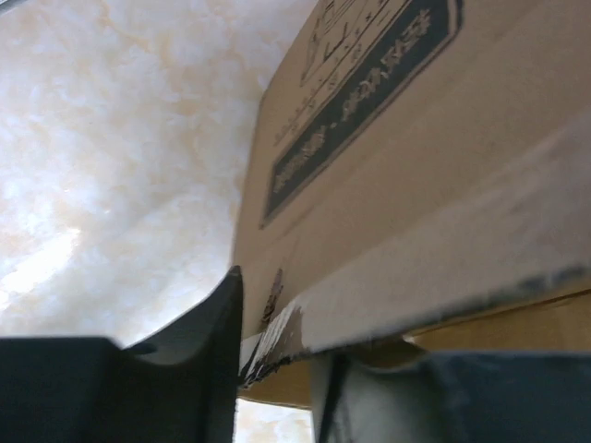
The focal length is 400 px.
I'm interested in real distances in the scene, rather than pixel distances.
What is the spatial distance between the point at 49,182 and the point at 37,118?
0.150ft

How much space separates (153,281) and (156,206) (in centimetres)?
6.3

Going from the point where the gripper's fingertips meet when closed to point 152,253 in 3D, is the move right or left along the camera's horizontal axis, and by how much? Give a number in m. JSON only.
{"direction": "left", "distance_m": 0.110}

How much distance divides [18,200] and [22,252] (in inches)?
1.52

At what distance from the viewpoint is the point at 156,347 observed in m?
0.073

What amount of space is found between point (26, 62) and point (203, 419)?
30.1 cm

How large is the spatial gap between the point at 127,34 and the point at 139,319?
22.4cm

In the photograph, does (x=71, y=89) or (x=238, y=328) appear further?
(x=71, y=89)

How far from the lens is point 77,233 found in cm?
29.7

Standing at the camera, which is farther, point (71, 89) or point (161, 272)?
point (161, 272)

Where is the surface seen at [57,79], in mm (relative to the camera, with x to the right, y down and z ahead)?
(-170, -101, 275)

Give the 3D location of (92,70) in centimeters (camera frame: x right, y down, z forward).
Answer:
(-14.8, -11.0, 28.3)

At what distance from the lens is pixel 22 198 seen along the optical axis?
0.279 metres

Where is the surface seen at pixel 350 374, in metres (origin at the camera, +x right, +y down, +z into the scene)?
(0.010, 0.028, 0.073)

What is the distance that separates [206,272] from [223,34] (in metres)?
0.197

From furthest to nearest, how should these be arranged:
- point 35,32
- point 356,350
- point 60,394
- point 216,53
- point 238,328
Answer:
point 216,53 → point 35,32 → point 238,328 → point 356,350 → point 60,394

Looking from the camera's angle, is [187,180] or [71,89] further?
[187,180]

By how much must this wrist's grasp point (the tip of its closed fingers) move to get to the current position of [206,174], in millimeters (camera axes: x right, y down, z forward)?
(-67, -58, 180)

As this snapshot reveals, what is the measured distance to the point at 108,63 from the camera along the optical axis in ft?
0.938

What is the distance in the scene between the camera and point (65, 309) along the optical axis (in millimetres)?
303

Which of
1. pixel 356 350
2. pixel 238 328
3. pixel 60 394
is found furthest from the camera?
pixel 238 328

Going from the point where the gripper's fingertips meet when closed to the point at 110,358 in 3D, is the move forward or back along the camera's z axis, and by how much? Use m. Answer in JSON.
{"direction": "back", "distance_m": 0.114}

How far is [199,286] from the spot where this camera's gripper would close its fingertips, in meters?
0.212

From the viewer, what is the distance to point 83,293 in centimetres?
30.6

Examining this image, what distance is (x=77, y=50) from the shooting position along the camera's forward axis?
0.277m

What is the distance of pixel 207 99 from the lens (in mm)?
318

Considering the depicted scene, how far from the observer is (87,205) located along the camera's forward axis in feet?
0.973
